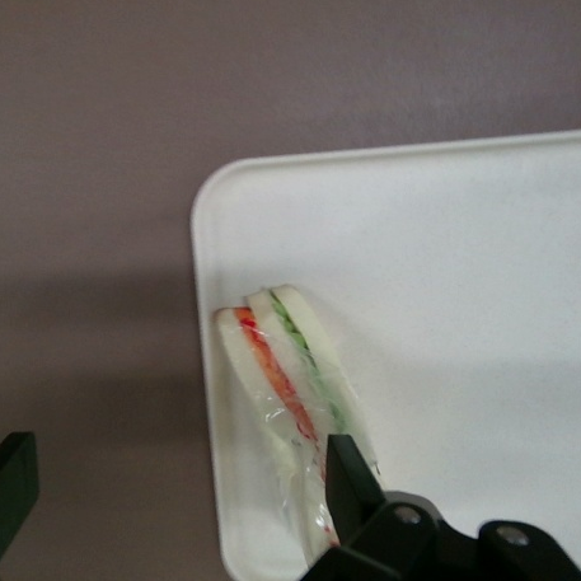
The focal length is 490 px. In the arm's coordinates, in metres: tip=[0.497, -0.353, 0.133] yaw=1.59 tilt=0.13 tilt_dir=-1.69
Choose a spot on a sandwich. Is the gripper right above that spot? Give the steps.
Sandwich: at (285, 375)
Spot straight below the gripper: (224, 348)
Offset right in the picture ≈ 0.034 m
Offset up in the picture ≈ -0.009 m
Picture right, in the arm's axes = (cos(yaw), sin(yaw)) = (cos(1.59), sin(1.59)) = (-0.019, 1.000)
Picture up, in the arm's axes = (-sin(yaw), cos(yaw)) = (-1.000, -0.019)
Move = offset right * picture right + offset up * picture up = 0.034 * (-0.019, 1.000) + (-0.009) * (-1.000, -0.019) = (0.008, 0.034) m
Target = tip + move = (0.497, -0.353) + (0.008, 0.034) = (0.505, -0.319) m
Length of the move = sqrt(0.008^2 + 0.034^2) = 0.035 m
Lined up (within 0.02 m)? 0.035 >= 0.02, so no
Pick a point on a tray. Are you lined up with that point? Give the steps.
Tray: at (473, 301)
Spot straight below the gripper: (224, 348)
Offset right in the picture ≈ 0.136 m
Offset up in the picture ≈ 0.024 m
Picture right, in the arm's axes = (cos(yaw), sin(yaw)) = (cos(1.59), sin(1.59)) = (-0.019, 1.000)
Picture up, in the arm's axes = (-sin(yaw), cos(yaw)) = (-1.000, -0.019)
Move = offset right * picture right + offset up * picture up = 0.136 * (-0.019, 1.000) + 0.024 * (-1.000, -0.019) = (-0.027, 0.136) m
Target = tip + move = (0.497, -0.353) + (-0.027, 0.136) = (0.470, -0.217) m
Length of the move = sqrt((-0.027)^2 + 0.136^2) = 0.139 m
Lined up (within 0.02 m)? 0.139 >= 0.02, so no
